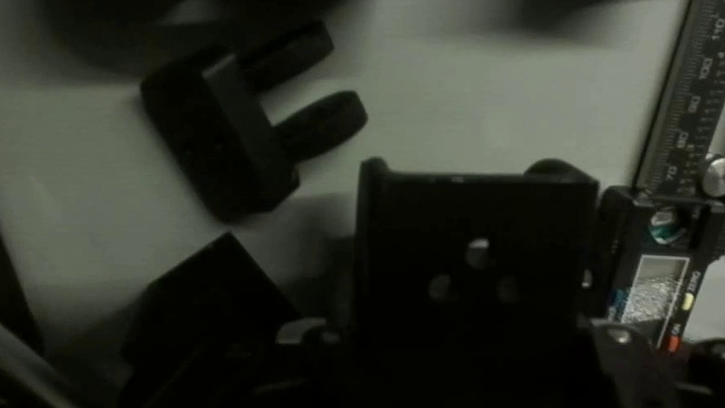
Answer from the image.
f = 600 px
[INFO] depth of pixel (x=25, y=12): 14.7cm
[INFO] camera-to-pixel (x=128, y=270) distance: 17.6cm
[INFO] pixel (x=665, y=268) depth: 17.7cm
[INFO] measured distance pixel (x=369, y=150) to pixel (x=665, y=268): 9.1cm
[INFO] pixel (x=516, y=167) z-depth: 17.6cm
